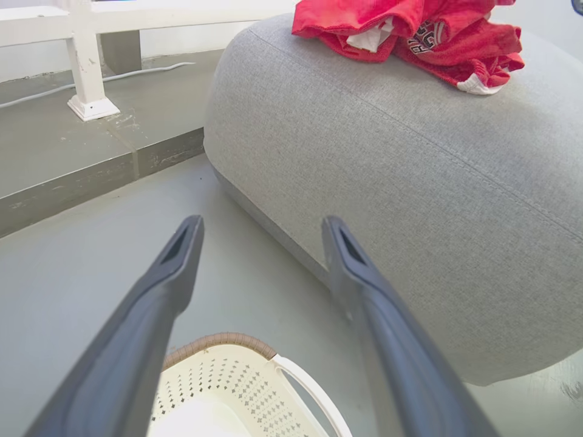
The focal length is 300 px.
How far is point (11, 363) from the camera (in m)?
0.348
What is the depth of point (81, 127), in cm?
55.0
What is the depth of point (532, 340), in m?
0.269
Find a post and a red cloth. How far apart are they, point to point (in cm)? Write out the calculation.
Post: at (90, 104), depth ~ 56.3 cm
Red cloth: at (446, 40), depth ~ 28.7 cm
Offset in the image plane ~ 50.4 cm
Depth offset = 56.3 - 28.7 = 27.6 cm
Total distance = sqrt(offset in the image plane**2 + depth offset**2) = sqrt(50.4**2 + 27.6**2) = 57.5 cm
